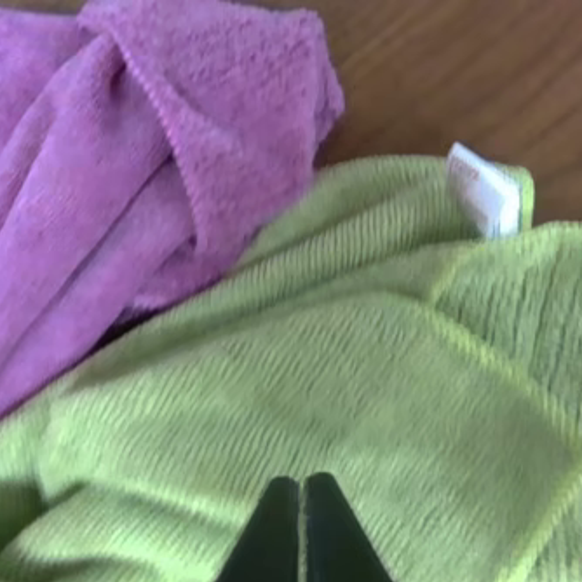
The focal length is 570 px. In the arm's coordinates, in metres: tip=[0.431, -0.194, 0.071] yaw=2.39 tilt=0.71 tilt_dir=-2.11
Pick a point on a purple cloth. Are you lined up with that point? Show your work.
Purple cloth: pixel (93, 140)
Where the gripper would land if lowered straight down: (341, 494)
Error right in the image ≈ -0.060 m
Error up in the image ≈ 0.092 m
Image right, in the arm's axes = (cos(yaw), sin(yaw)) = (cos(2.39), sin(2.39)) = (-0.731, 0.683)
Image up, in the arm's axes = (-sin(yaw), cos(yaw)) = (-0.683, -0.731)
Move = error right × image right + error up × image up = -0.060 × (-0.731, 0.683) + 0.092 × (-0.683, -0.731) = (-0.019, -0.108) m
New position = tip + move = (0.431, -0.194) + (-0.019, -0.108) = (0.412, -0.302) m
Length of the move = √((-0.019)² + (-0.108)²) = 0.110 m
Lined up (within 0.02 m)? 0.110 ≥ 0.02, so no
